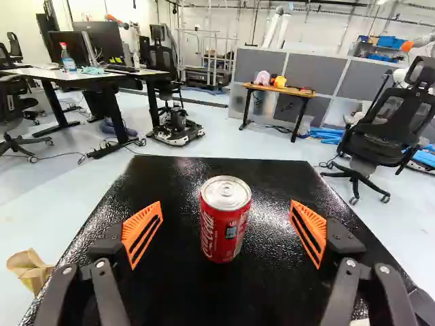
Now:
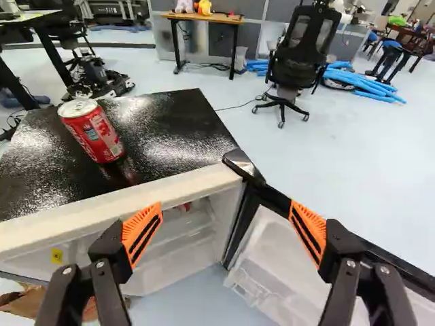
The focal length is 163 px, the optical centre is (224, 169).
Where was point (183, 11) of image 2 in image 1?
[260, 83]
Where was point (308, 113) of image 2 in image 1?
[388, 194]
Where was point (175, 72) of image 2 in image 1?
[239, 128]
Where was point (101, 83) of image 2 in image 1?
[180, 128]
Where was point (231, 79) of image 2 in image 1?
[293, 141]
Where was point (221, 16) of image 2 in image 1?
[294, 90]
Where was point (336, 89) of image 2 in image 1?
[417, 172]
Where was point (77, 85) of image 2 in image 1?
[161, 127]
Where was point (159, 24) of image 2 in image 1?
[236, 91]
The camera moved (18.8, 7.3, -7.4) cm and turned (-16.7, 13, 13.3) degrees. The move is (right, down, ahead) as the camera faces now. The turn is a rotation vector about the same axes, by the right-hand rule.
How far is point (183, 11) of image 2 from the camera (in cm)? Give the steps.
In image 1: (260, 83)
Lens distortion: too large to triangulate
Depth by eye ≈ 205.2 cm
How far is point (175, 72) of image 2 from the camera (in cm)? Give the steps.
In image 1: (239, 128)
Lens distortion: small
With the camera's turn undone = (239, 128) rotated by (16.7, -13, -13.3) degrees = (184, 73)
Disparity in x = 184 − 175 = 9 px, too small to triangulate
Depth by eye ≈ 249.8 cm
